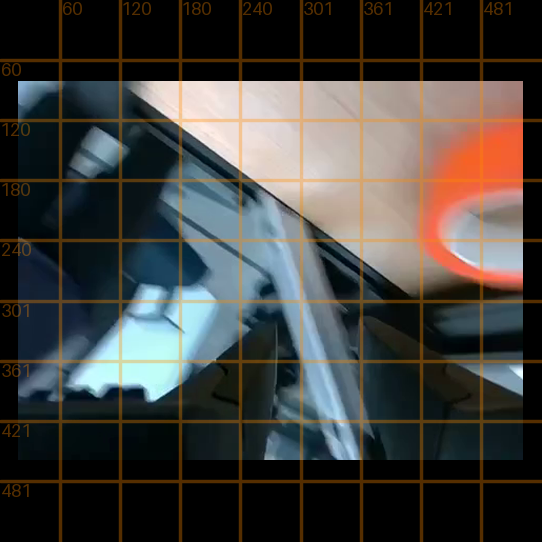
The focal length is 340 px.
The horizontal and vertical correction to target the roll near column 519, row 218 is eight centimetres right and three centimetres up.
